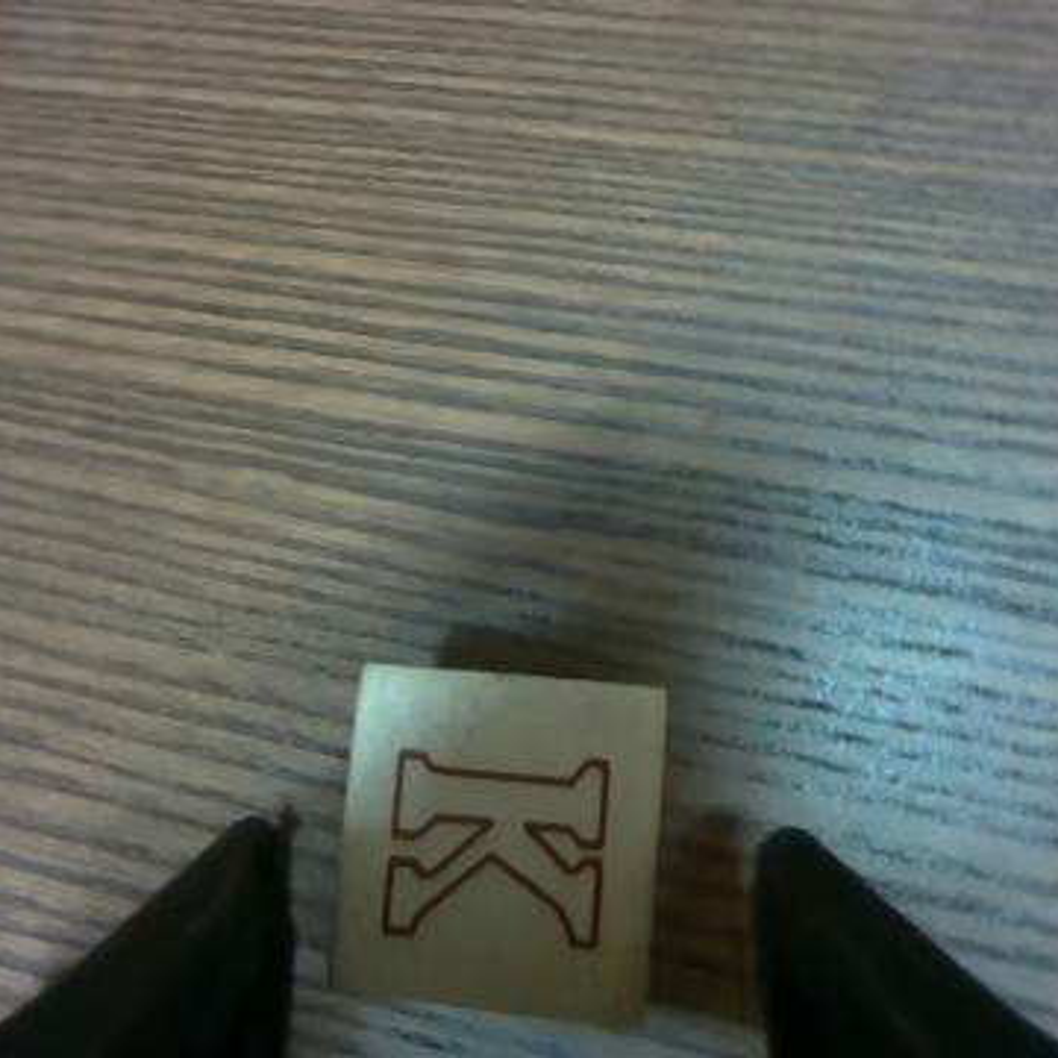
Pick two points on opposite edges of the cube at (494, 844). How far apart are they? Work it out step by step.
Actual size: about 3.1 cm
Edge pixels: (346, 833), (654, 857)
Apparent size = sqrt((654 - 346)^2 + (857 - 833)^2) = 309 px
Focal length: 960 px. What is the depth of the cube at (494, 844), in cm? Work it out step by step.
Depth = focal length * actual size / apparent size = 960 * 3.1 / 309 = 9.6 cm
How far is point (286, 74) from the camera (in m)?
0.140
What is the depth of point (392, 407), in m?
0.129
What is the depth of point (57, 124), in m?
0.143
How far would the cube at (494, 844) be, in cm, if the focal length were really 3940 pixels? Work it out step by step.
Depth = focal length * actual size / apparent size = 3940 * 3.1 / 309 = 39.5 cm
